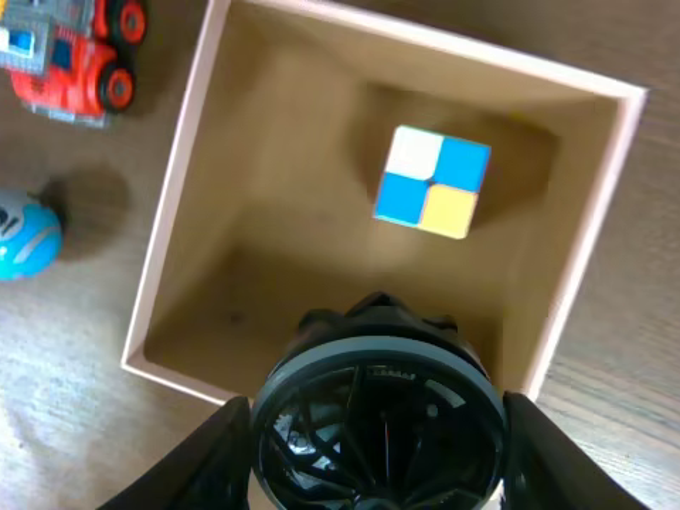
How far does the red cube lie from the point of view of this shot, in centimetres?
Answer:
Not in view
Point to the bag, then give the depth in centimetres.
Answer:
Not in this picture
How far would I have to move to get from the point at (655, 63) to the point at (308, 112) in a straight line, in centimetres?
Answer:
Approx. 21.6 cm
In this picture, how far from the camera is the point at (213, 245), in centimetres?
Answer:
Approx. 28.7 cm
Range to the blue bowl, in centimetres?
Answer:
Can't see any blue bowl
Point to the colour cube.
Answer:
(434, 182)
